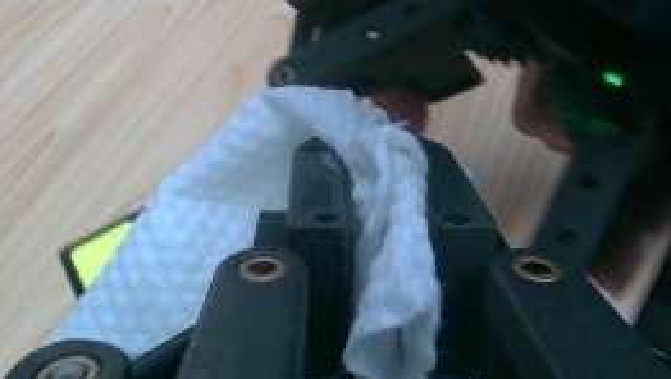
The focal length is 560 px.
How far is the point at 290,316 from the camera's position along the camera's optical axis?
6.4 centimetres

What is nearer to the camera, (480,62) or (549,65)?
(549,65)

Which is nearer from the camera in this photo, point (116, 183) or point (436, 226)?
point (436, 226)

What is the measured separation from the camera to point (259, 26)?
292 millimetres

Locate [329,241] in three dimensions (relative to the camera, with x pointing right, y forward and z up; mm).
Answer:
(-1, 79, -7)

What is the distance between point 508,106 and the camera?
0.257 m

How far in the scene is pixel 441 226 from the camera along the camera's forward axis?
79mm

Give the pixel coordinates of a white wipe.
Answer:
(218,241)

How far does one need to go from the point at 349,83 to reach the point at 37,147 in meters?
0.190

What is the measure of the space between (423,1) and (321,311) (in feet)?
0.234

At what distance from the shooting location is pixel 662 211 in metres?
0.101

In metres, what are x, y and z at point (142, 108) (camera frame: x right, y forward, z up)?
(-0.094, 0.266, 0.039)

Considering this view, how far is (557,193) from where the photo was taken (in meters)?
0.100

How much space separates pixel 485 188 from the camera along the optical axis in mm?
234

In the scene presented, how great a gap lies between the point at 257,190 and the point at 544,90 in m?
0.085

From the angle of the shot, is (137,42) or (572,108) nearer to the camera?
(572,108)

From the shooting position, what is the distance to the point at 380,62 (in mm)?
127

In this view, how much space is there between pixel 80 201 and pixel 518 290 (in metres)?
0.217
